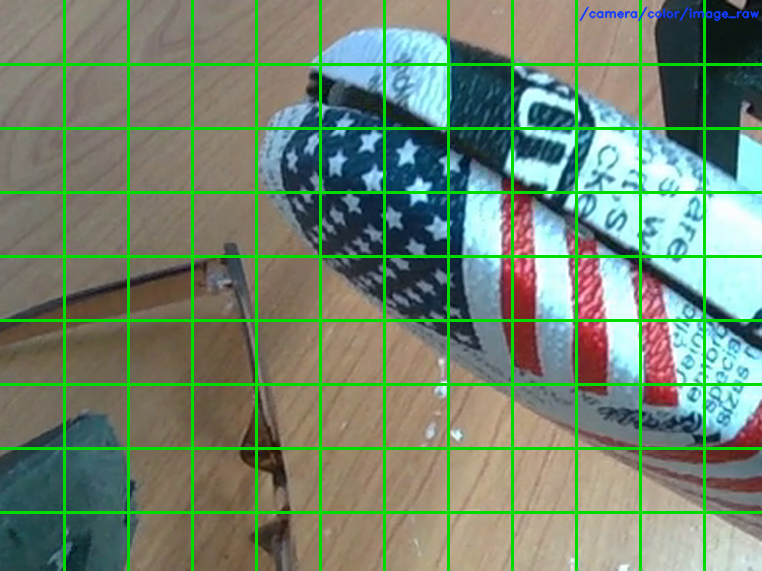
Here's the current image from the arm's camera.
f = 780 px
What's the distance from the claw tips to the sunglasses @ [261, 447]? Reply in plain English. I'd put it at 13.9 cm.
